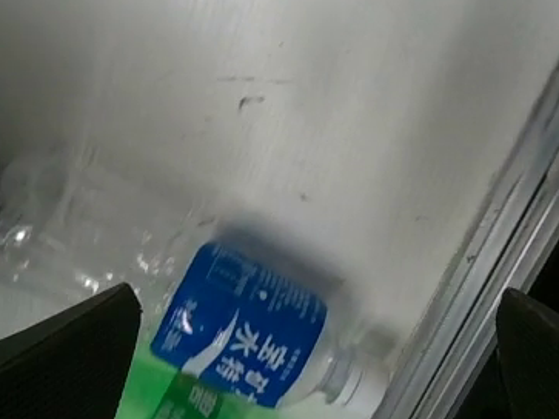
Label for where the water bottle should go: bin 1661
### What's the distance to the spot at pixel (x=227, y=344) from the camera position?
The estimated depth of the spot at pixel (x=227, y=344) from the camera is 27.8 cm.

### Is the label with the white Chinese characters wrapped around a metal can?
No, it is wrapped around a clear plastic bottle.

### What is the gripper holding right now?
Nothing that can be seen.

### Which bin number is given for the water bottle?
The water bottle should go in bin 1661.

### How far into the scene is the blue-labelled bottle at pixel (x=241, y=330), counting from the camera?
In this image, the depth of the blue-labelled bottle at pixel (x=241, y=330) is roughly 27.8 cm.

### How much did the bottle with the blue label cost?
Can't tell from the photo.

